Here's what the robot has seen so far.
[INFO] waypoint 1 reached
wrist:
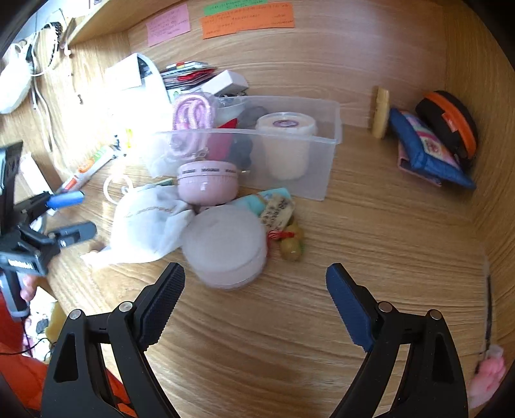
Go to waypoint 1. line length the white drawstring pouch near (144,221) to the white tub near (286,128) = 164 mm.
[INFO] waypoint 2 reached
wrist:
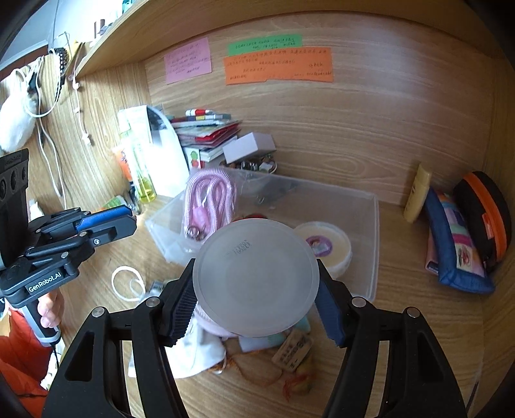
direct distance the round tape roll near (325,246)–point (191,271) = 134 mm.
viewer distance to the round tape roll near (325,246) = 185 mm.
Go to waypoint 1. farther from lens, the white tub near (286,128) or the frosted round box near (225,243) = The white tub.
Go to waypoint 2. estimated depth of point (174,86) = 393 mm.
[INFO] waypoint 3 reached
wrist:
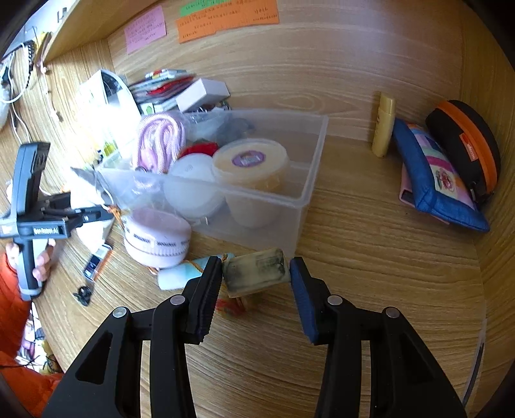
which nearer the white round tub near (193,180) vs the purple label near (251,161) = The white round tub.
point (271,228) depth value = 148 mm.
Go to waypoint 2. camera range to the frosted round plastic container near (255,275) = 95 mm.
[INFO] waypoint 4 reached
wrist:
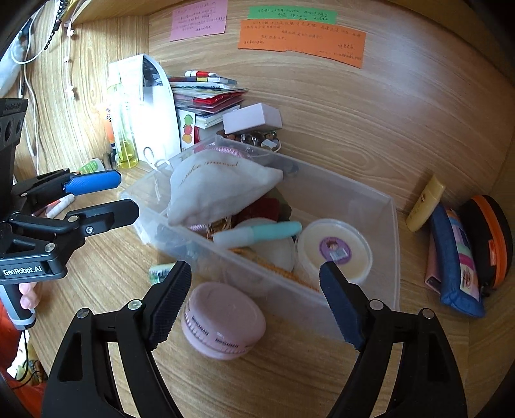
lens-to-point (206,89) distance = 261 mm.
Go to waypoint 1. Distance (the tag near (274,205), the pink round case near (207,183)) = 64 mm.
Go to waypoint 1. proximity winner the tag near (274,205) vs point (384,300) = Point (384,300).
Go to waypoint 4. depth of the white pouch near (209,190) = 156 mm.
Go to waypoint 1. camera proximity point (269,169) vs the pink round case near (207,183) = The pink round case near (207,183).
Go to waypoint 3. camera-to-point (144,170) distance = 236 mm.
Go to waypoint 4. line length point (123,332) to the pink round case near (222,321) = 72 mm.
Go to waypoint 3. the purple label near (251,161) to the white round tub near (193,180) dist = 53 mm.
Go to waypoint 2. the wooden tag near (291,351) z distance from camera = 151 mm.
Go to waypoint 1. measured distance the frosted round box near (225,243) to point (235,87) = 346 mm.
